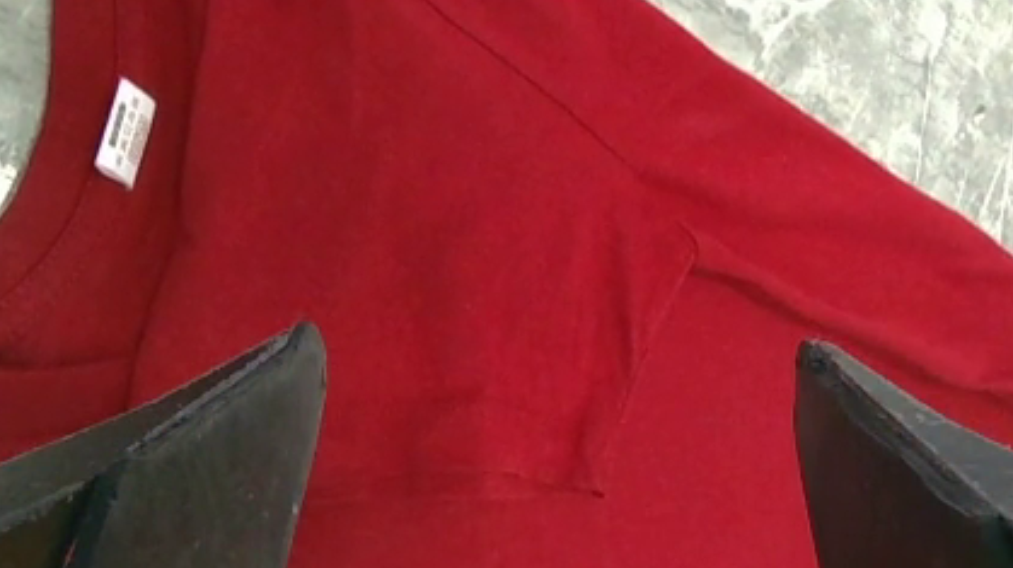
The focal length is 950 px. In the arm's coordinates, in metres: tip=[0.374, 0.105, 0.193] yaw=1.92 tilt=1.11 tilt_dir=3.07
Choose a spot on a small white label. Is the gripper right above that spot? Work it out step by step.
Small white label: at (122, 148)
Where the gripper would land: (216, 334)
Error right in the picture ≈ -0.029 m
Error up in the picture ≈ 0.052 m
Picture right, in the arm's axes = (cos(yaw), sin(yaw)) = (cos(1.92), sin(1.92)) = (-0.342, 0.940)
Picture up, in the arm's axes = (-sin(yaw), cos(yaw)) = (-0.940, -0.342)
Move = error right * picture right + error up * picture up = -0.029 * (-0.342, 0.940) + 0.052 * (-0.940, -0.342) = (-0.039, -0.045) m
New position = tip + move = (0.374, 0.105) + (-0.039, -0.045) = (0.335, 0.060) m
Distance to move = sqrt((-0.039)^2 + (-0.045)^2) = 0.060 m
Lined up (within 0.02 m)? 0.060 >= 0.02, so no
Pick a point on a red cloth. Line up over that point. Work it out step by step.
Red cloth: at (562, 240)
Where the gripper would land: (216, 334)
Error right in the picture ≈ 0.129 m
Error up in the picture ≈ 0.036 m
Picture right, in the arm's axes = (cos(yaw), sin(yaw)) = (cos(1.92), sin(1.92)) = (-0.342, 0.940)
Picture up, in the arm's axes = (-sin(yaw), cos(yaw)) = (-0.940, -0.342)
Move = error right * picture right + error up * picture up = 0.129 * (-0.342, 0.940) + 0.036 * (-0.940, -0.342) = (-0.078, 0.109) m
New position = tip + move = (0.374, 0.105) + (-0.078, 0.109) = (0.296, 0.214) m
Distance to move = sqrt((-0.078)^2 + 0.109^2) = 0.134 m
Lined up before the move (within 0.02 m)? 0.134 >= 0.02, so no
